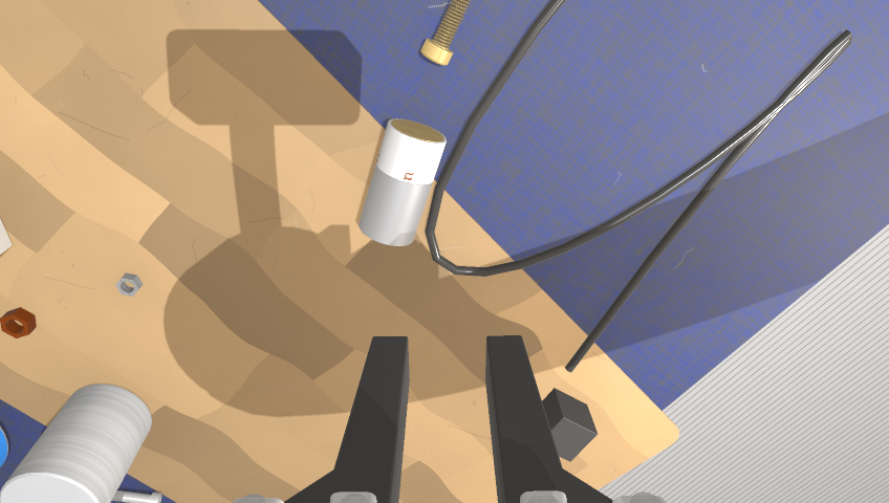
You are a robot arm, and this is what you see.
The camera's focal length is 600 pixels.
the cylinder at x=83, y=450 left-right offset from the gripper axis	Left 7 in
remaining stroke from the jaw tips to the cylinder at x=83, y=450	4 in
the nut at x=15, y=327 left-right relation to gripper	Left
